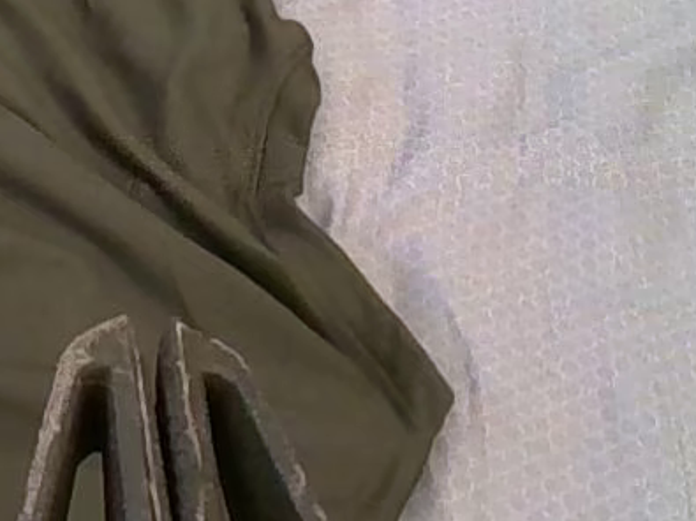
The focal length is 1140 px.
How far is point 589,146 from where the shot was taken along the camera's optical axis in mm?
508

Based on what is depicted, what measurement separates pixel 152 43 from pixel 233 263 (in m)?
0.116

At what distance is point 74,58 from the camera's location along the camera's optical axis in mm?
478

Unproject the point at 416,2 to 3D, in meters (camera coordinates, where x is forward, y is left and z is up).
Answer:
(0.539, -0.026, 0.113)

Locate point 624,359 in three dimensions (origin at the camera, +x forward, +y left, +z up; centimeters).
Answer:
(45.3, -9.7, -3.8)

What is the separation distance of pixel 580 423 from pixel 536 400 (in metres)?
0.017

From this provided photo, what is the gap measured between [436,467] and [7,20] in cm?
26.1

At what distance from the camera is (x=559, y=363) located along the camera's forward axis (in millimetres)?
446

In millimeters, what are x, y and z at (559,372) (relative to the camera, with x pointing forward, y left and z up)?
(444, -74, -42)

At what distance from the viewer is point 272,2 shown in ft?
1.705

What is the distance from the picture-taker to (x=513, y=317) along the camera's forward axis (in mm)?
454

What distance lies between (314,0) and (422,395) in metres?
0.204

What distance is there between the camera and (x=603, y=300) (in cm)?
46.6

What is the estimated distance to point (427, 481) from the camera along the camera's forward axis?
410mm

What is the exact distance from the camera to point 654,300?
471 millimetres

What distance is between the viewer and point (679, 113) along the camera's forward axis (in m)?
0.525

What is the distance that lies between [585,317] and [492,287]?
1.38 inches

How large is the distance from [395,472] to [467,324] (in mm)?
74
